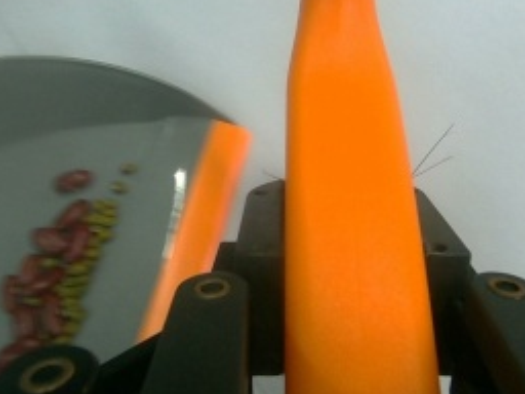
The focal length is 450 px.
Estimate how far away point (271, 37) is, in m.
0.22
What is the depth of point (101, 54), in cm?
22.1
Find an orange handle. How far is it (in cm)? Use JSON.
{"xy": [361, 364], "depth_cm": 6.6}
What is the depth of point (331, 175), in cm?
8.2
